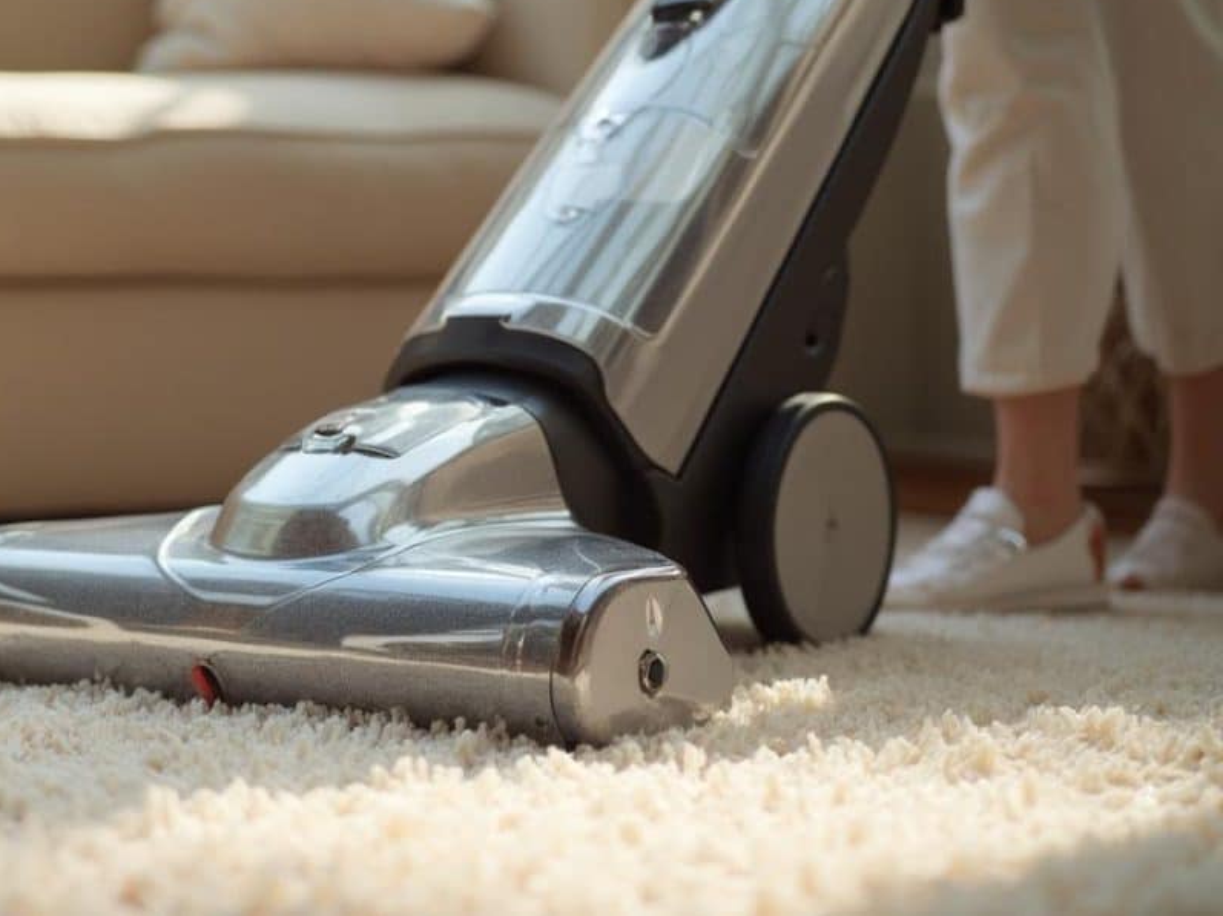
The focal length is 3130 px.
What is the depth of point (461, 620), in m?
1.843
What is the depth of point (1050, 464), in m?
2.464
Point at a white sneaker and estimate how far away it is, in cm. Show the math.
Position in the image: (1002, 562)
Edges: (892, 574), (1102, 557)
Size in pixels = √((1102 − 892)² + (574 − 557)²) = 211 px
Physical size ≈ 16.4 cm
Distance = focal length × physical size ÷ size in pixels = 3130 × 16.4 ÷ 211 = 243.3 cm
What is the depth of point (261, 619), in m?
1.902
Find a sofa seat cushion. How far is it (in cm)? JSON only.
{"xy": [149, 172], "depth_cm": 277.8}
